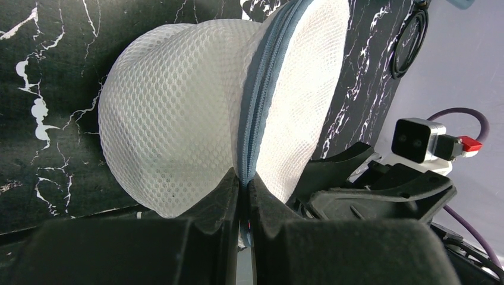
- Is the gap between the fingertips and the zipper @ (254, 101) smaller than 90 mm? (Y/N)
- Y.
